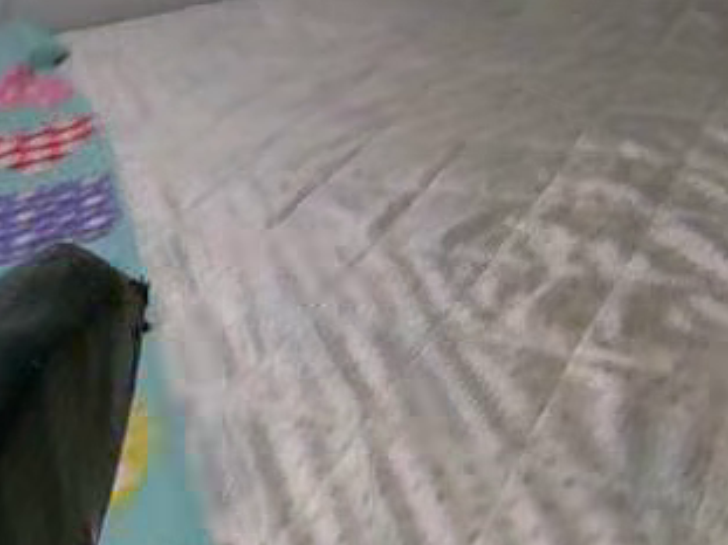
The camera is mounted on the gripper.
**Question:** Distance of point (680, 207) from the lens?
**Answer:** approximately 71.3 cm

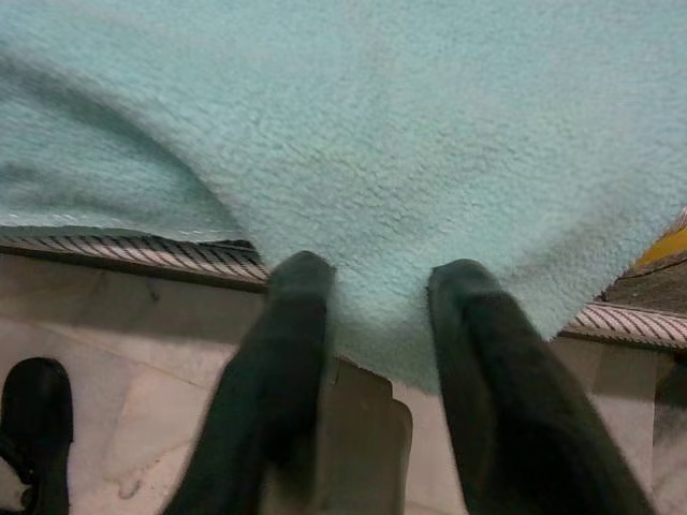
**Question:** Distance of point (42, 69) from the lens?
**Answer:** approximately 9.9 cm

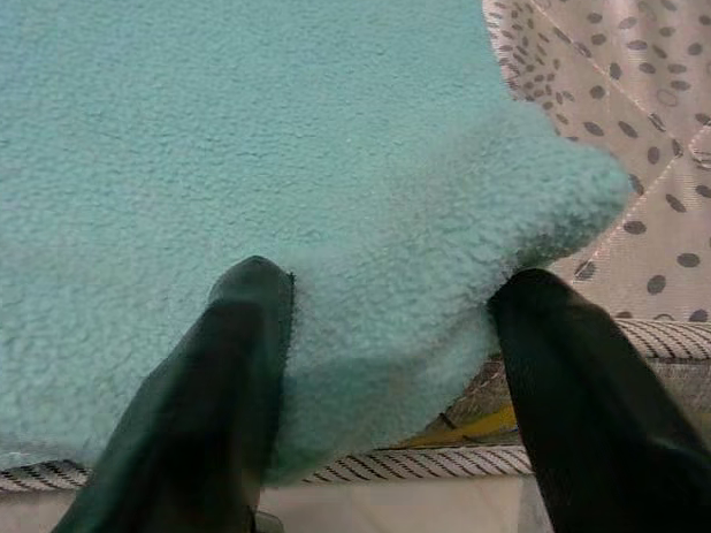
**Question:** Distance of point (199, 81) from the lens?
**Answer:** approximately 11.9 cm

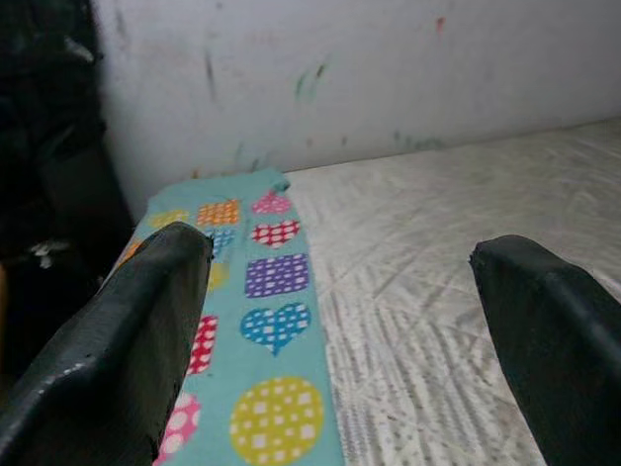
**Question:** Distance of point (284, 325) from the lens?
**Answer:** approximately 70.4 cm

